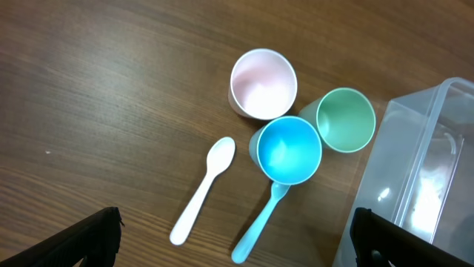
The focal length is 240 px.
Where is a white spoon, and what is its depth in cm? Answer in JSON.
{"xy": [219, 155], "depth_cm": 33.0}
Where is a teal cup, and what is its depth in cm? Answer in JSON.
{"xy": [339, 114], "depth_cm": 34.0}
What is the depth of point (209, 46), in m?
0.340
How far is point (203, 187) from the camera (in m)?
0.324
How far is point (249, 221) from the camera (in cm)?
34.1
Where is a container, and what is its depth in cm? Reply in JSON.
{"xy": [432, 195], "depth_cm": 39.6}
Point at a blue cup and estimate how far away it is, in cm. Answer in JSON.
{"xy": [285, 147], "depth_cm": 34.2}
